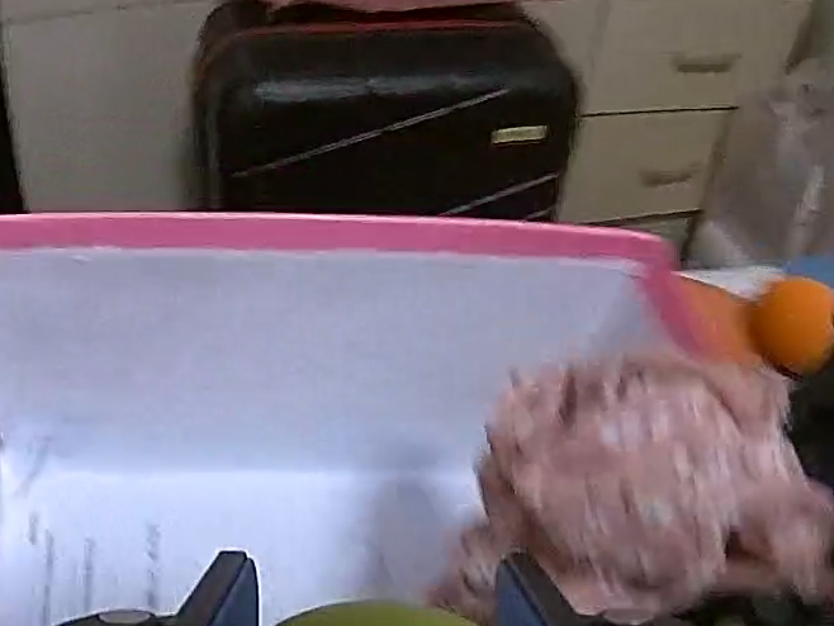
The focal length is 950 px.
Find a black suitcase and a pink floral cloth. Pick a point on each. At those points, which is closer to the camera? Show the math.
Black suitcase: pixel (317, 107), depth ≈ 79.3 cm
Pink floral cloth: pixel (655, 483), depth ≈ 15.2 cm
Depths: 15.2 < 79.3
Closer to the camera: pink floral cloth
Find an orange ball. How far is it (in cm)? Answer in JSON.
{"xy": [796, 335], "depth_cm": 37.3}
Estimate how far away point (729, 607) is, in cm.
14.2
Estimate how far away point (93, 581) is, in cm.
28.2
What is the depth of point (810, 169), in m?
1.152
